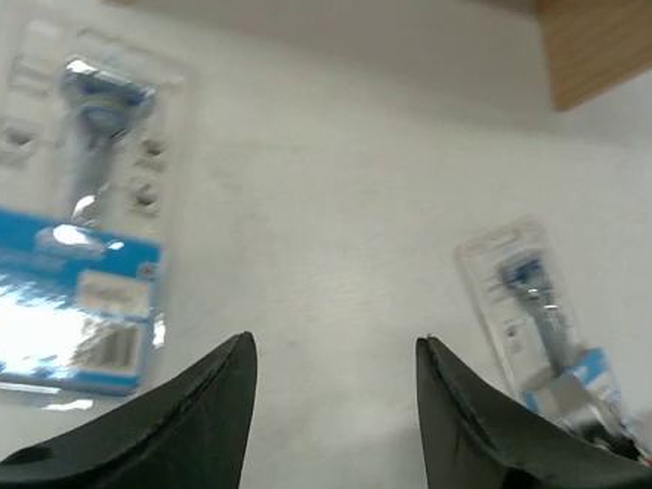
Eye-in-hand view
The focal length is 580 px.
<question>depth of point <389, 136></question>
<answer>Depth: 41.3 centimeters.</answer>
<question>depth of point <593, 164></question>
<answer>Depth: 53.6 centimeters.</answer>
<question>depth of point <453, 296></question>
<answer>Depth: 40.7 centimeters.</answer>
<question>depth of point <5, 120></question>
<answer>Depth: 28.7 centimeters.</answer>
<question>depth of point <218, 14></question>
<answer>Depth: 36.6 centimeters.</answer>
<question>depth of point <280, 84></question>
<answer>Depth: 37.6 centimeters.</answer>
